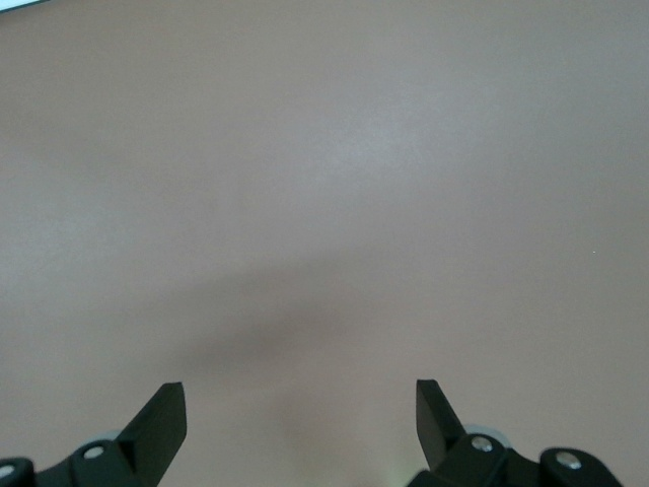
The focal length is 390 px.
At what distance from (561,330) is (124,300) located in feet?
2.389

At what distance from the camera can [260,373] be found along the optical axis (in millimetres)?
665

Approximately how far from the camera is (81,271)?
646 millimetres

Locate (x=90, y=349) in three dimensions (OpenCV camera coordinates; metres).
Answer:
(-0.403, 0.178, 0.663)

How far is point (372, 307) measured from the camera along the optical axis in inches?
25.44

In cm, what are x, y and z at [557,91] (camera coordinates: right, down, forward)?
(35.2, -23.5, 59.5)

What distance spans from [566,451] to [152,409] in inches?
4.75

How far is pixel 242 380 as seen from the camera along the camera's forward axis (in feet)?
2.186

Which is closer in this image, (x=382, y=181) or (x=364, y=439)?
(x=382, y=181)

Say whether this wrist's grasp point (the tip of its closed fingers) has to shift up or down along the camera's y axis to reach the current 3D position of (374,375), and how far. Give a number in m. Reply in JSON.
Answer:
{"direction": "down", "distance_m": 0.161}

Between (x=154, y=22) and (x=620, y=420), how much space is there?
0.997m

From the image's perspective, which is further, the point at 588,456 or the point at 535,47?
the point at 535,47

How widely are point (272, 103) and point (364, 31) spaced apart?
0.578ft

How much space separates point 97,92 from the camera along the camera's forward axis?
0.608 metres

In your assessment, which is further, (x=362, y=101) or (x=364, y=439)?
(x=364, y=439)

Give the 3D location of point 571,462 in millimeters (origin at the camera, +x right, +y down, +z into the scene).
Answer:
(59, 53, 94)

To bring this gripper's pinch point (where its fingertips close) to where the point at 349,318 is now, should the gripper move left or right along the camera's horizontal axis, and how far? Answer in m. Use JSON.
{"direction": "right", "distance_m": 0.047}

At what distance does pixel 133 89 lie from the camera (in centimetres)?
60.6

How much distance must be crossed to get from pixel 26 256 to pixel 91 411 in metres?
0.287

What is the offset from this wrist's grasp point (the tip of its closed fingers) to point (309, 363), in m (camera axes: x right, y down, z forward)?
(-0.018, 0.140, 0.497)

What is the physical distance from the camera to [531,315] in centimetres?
64.2

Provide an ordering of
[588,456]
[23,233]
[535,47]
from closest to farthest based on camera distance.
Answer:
1. [588,456]
2. [535,47]
3. [23,233]

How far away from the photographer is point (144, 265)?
2.109 feet

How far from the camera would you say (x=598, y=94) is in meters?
0.595

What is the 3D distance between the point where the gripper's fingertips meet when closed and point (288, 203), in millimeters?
482

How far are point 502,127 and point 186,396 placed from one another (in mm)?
681

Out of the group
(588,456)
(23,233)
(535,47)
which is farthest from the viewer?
(23,233)
